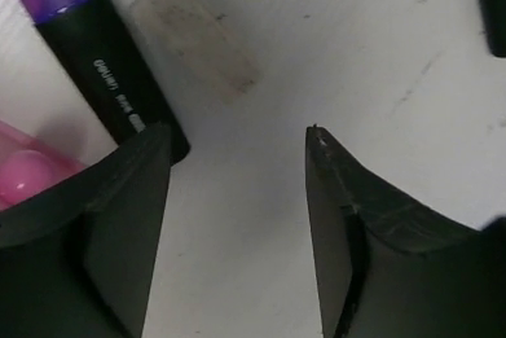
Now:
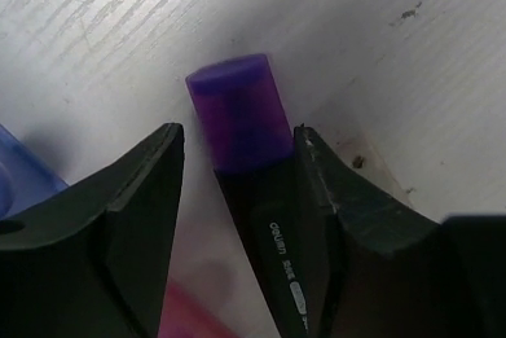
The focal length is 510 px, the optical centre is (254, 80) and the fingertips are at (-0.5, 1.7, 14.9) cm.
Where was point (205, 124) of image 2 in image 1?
out of view
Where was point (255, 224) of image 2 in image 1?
[81, 66]
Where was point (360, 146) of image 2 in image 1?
out of view
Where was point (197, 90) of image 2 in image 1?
out of view
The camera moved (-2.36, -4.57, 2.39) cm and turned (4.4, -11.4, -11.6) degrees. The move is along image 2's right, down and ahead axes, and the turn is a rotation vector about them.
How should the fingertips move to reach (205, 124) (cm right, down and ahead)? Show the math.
Same point in image 1: out of view, so can't triangulate
Depth by eye ≈ 15.7 cm
Right of the camera = (x - centre x) * depth / focal length = (205 - 254) * 15.7 / 510 = -1.5 cm
Down from the camera = (y - centre y) * depth / focal length = (124 - 80) * 15.7 / 510 = 1.4 cm
From the fingertips = (right, down, depth) - fingertips = (-1.5, 1.4, 15.7) - (-0.5, 1.7, 14.9) = (-1.0, -0.3, 0.8) cm
Between the fingers? maybe
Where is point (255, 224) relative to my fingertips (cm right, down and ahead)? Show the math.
Same point in image 1: (81, 66)
Lens distortion: small
Without the rotation = (81, 66) rotated by (-4.4, 11.4, 11.6) degrees = (190, 82)
Shift in y = 82 - 224 = -142 px
Pixels from centre = 82 - 80 = 2 px
Depth = (focal length * move down - pixels from centre * move ahead) / shift = (510 * (-4.57) - 2 * 2.39) / (-142) = (-2330.7 - 4.78) / (-142) = -2335.48 / (-142) = 16.4 cm
Right of the camera = (x - centre x) * depth / focal length = (255 - 254) * 16.4 / 510 = 0.0 cm
Down from the camera = (y - centre y) * depth / focal length = (224 - 80) * 16.4 / 510 = 4.6 cm
From the fingertips = (right, down, depth) - fingertips = (0.0, 4.6, 16.4) - (-0.5, 1.7, 14.9) = (0.5, 2.9, 1.5) cm
Between the fingers? no
